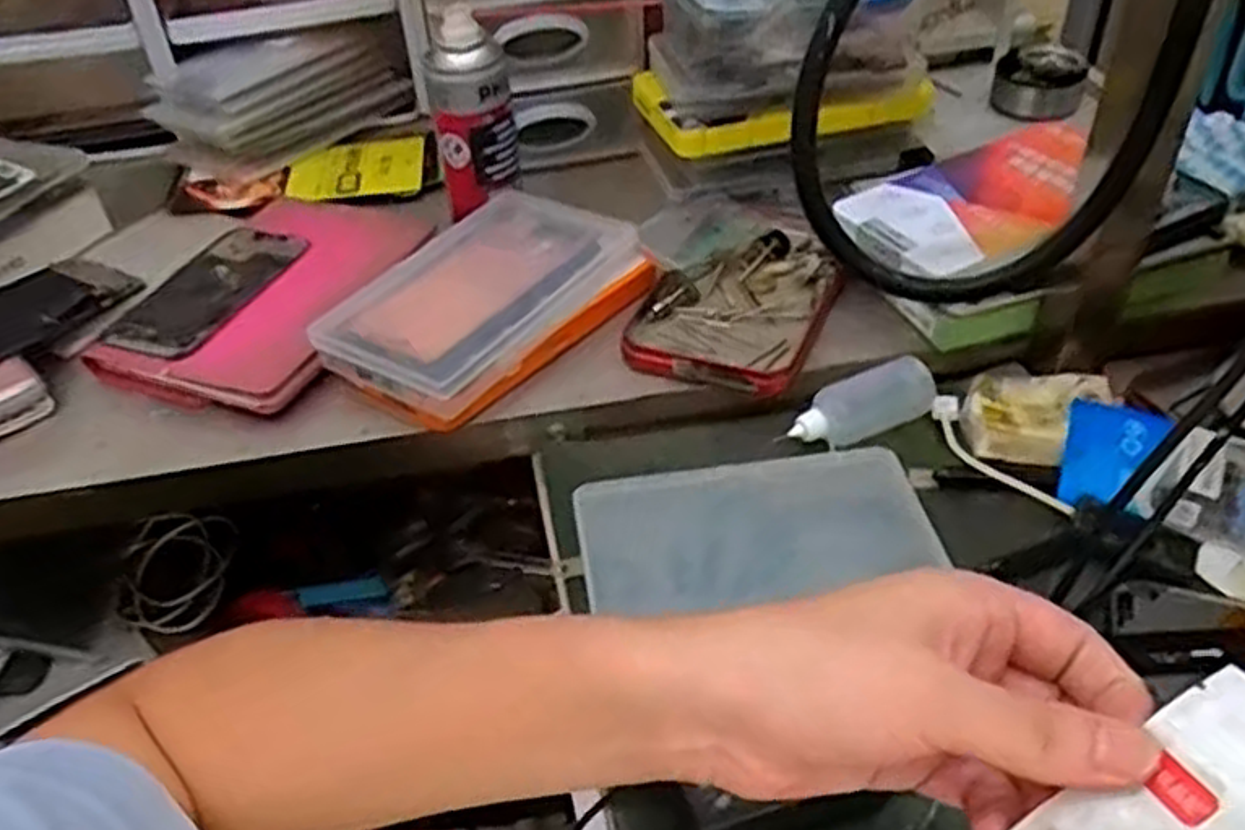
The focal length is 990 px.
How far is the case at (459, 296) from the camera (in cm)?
61.0
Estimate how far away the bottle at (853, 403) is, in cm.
56.6
